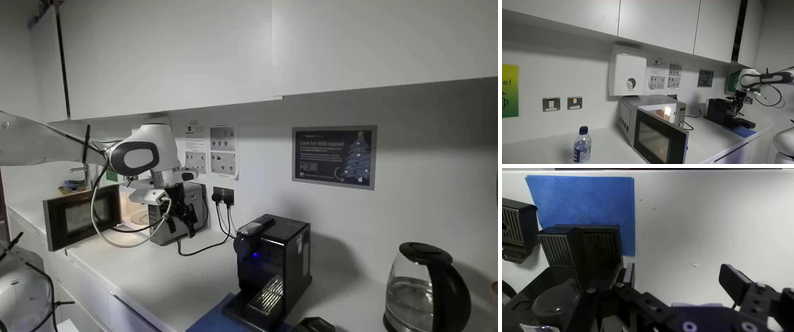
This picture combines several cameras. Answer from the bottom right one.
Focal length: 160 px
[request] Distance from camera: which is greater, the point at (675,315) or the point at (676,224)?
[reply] The point at (676,224).
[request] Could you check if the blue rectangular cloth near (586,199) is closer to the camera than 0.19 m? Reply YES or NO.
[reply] NO.
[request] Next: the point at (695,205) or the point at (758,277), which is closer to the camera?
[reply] The point at (695,205).
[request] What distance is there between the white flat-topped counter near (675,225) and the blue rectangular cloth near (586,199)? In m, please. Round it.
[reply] 0.22 m.
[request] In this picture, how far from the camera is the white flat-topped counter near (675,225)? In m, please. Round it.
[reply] 0.38 m.
